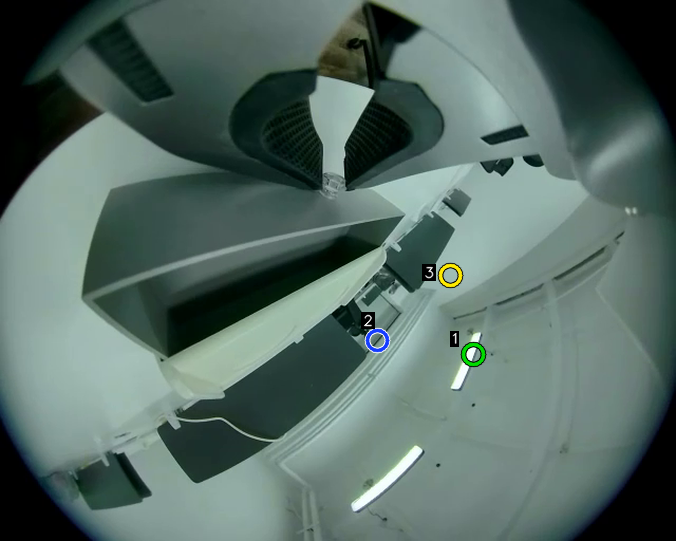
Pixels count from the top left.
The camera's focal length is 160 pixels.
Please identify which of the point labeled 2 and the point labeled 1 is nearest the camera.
The point labeled 1 is nearer.

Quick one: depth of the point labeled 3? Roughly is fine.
10 ft, roughly.

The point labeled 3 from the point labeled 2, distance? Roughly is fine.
Roughly 7 ft in a straight line.

